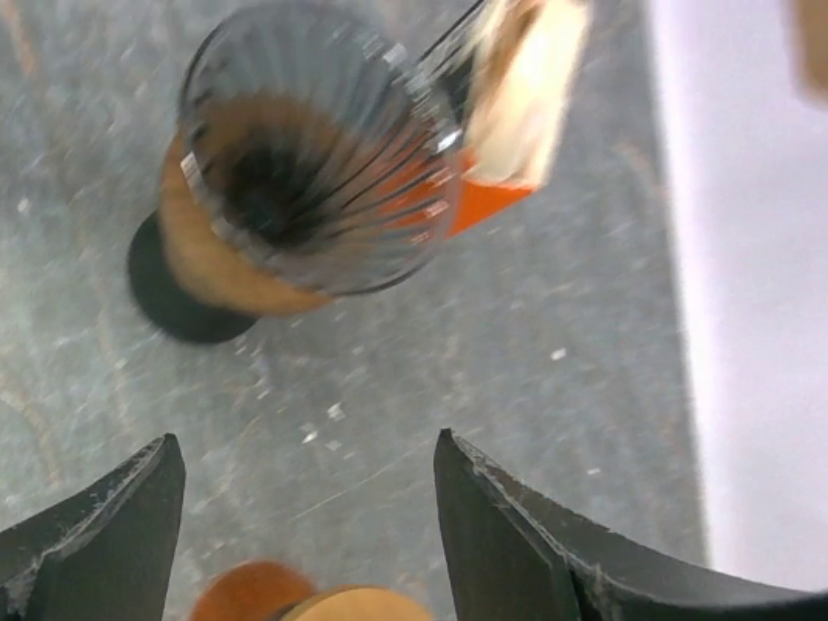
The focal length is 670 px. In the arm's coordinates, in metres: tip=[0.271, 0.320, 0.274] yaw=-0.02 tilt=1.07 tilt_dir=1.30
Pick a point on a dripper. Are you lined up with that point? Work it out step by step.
Dripper: at (320, 148)
Spot straight below the gripper: (122, 457)
Error right in the image: about 0.055 m
Error up in the image: about 0.132 m
Image right, in the arm's axes = (cos(yaw), sin(yaw)) = (cos(-0.02), sin(-0.02)) = (1.000, -0.020)
Image up, in the arm's axes = (-sin(yaw), cos(yaw)) = (0.020, 1.000)
Move = error right * image right + error up * image up = 0.055 * (1.000, -0.020) + 0.132 * (0.020, 1.000) = (0.058, 0.131) m
Target = tip + move = (0.271, 0.320) + (0.058, 0.131) = (0.329, 0.451) m
Distance to move = sqrt(0.058^2 + 0.131^2) = 0.143 m
Lined up (within 0.02 m)? 0.143 >= 0.02, so no
